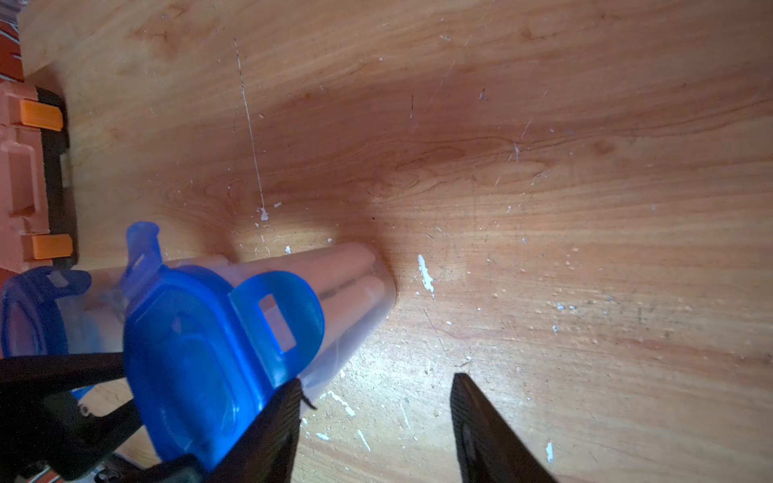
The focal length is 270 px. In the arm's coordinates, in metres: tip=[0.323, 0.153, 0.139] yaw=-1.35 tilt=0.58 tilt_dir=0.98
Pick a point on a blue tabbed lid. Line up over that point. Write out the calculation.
Blue tabbed lid: at (207, 364)
Going straight down, the gripper lands at: (446, 298)
Gap right in the picture ≈ -0.073 m
Gap up in the picture ≈ -0.001 m
Picture right, in the arm's axes = (cos(yaw), sin(yaw)) = (cos(-1.35), sin(-1.35)) = (0.219, -0.976)
Picture up, in the arm's axes = (-sin(yaw), cos(yaw)) = (0.976, 0.219)
Move = gap right × picture right + gap up × picture up = -0.073 × (0.219, -0.976) + (-0.001) × (0.976, 0.219) = (-0.017, 0.071) m
New position = tip + move = (0.323, 0.153) + (-0.017, 0.071) = (0.306, 0.224) m
Length of the move = √((-0.017)² + 0.071²) = 0.073 m
Lined up before moving (within 0.02 m)? 0.073 ≥ 0.02, so no
